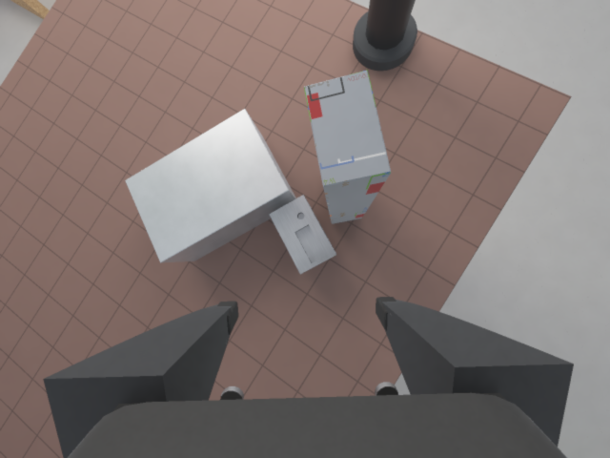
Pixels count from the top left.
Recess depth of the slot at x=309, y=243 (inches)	0.3 inches
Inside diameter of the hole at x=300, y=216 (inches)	0.4 inches
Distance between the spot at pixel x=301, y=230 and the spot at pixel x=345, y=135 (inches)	6.9 inches
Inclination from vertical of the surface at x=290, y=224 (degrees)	90°
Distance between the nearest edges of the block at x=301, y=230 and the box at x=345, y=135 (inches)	0.6 inches
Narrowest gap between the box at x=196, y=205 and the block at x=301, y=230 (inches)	0.3 inches
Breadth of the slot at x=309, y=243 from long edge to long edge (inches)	0.8 inches
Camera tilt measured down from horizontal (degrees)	81°
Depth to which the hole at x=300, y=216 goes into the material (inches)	0.3 inches
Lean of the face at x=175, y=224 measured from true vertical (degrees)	90°
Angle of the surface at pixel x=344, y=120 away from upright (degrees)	90°
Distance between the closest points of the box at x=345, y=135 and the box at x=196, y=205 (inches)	1.6 inches
